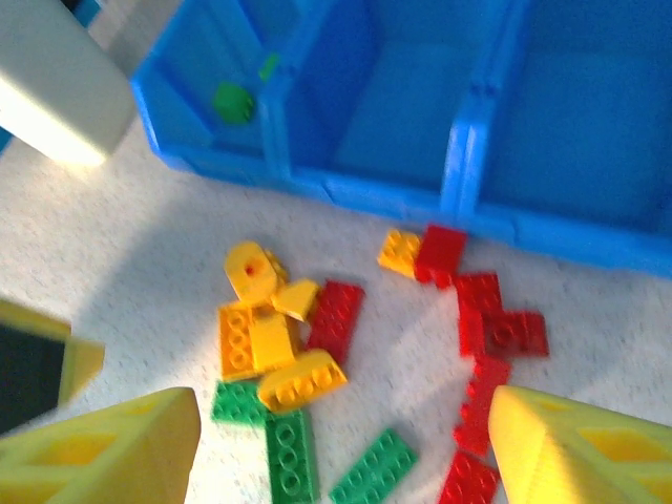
The approach-axis offset between the TCP and the green brick at (292, 467) is 129 mm.
To touch the blue tray at (528, 128), the robot must shift its gripper 171 mm to the right, 12 mm up and 318 mm forward.
To be in line with the green brick at (292, 467), the fingertips should slide 35 mm to the left.
